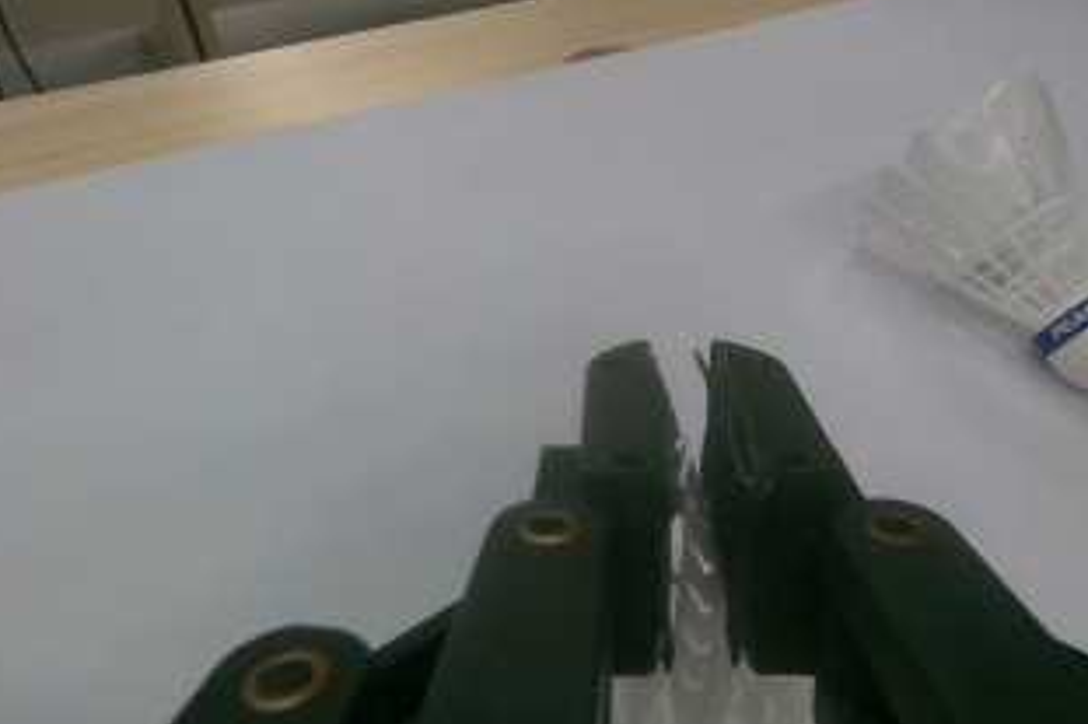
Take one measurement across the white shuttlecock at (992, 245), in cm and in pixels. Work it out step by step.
Actual span ≈ 6.9 cm
Opposite edges: (937, 129), (1050, 366)
Apparent span = √((1050 − 937)² + (366 − 129)²) = 263 px
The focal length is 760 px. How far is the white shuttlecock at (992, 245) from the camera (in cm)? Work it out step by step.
Depth = focal length × actual span / apparent span = 760 × 6.9 / 263 = 19.9 cm
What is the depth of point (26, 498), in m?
0.163
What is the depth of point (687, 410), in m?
0.190
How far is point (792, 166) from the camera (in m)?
0.266
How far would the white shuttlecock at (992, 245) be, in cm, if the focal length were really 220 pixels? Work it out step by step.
Depth = focal length × actual span / apparent span = 220 × 6.9 / 263 = 5.8 cm
